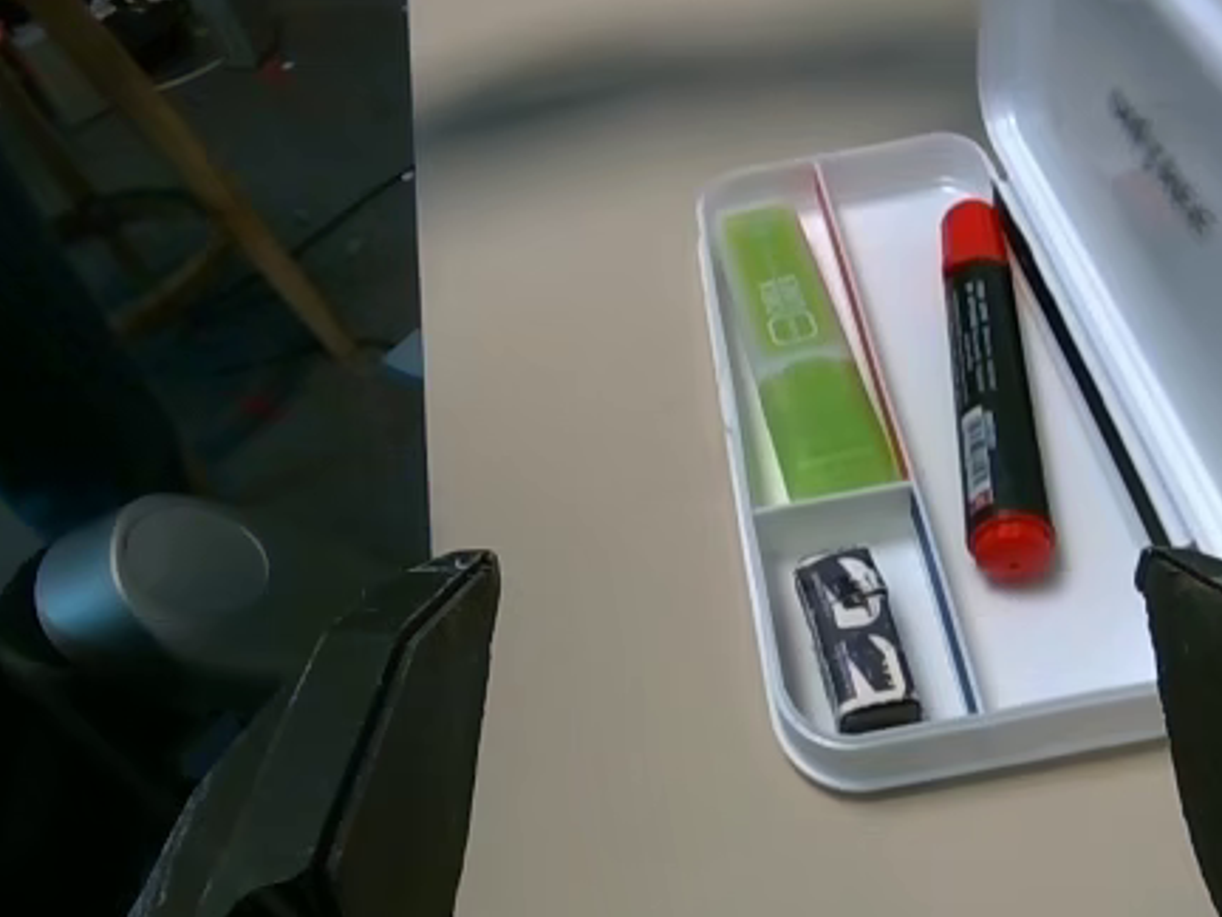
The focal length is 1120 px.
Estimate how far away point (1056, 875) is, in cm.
19.7
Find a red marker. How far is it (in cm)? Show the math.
Location: (1011, 539)
Edges: (958, 396), (1028, 386)
Apparent span = √((1028 - 958)² + (396 - 386)²) = 71 px
True span ≈ 1.6 cm
Distance from the camera = focal length · true span / apparent span = 1120 · 1.6 / 71 = 25.2 cm
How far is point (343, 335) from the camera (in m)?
1.58
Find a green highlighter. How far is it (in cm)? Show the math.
Location: (827, 434)
Edges: (751, 366), (843, 338)
Apparent span = √((843 - 751)² + (366 - 338)²) = 96 px
True span ≈ 2.4 cm
Distance from the camera = focal length · true span / apparent span = 1120 · 2.4 / 96 = 28.0 cm
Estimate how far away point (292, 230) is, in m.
1.79
